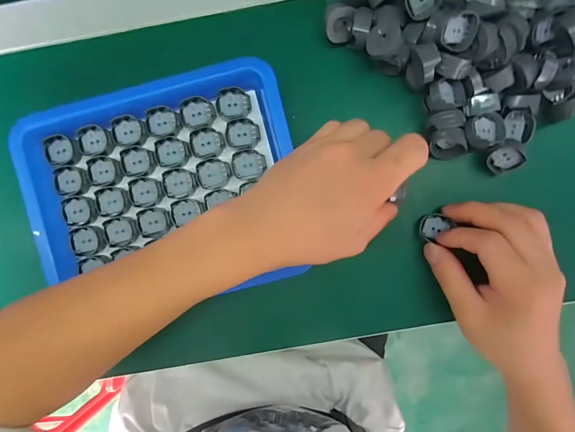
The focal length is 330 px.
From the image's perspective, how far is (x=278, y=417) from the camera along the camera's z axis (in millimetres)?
315

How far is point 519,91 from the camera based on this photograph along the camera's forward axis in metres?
0.261

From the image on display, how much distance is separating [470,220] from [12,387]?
315 millimetres

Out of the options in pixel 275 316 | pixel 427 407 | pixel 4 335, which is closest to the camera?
pixel 4 335

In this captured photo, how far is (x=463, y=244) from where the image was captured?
0.798 feet

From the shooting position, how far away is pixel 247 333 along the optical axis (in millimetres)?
313

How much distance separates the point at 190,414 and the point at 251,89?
32.6 cm

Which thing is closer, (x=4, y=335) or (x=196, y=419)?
(x=4, y=335)

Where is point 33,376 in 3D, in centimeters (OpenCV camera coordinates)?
(-14.4, 9.1, 18.8)

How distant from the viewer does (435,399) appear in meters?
1.001

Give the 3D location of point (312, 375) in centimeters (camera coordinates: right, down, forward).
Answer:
(2.7, 17.0, 35.5)

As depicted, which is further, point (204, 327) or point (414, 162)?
point (204, 327)

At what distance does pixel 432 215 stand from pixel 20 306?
298mm

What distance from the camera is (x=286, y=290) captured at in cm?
32.8

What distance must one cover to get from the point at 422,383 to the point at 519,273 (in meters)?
0.976

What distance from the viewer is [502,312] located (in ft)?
0.743

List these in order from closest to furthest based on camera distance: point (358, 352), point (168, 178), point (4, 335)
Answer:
point (4, 335), point (168, 178), point (358, 352)

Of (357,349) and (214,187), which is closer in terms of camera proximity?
(214,187)

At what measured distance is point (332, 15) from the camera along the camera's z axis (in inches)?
10.12

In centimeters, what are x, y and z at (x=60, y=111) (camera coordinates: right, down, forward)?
(-18.4, -8.5, 27.1)

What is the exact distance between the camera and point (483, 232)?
0.235m

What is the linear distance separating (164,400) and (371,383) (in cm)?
22.3

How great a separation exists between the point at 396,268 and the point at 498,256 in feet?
0.323
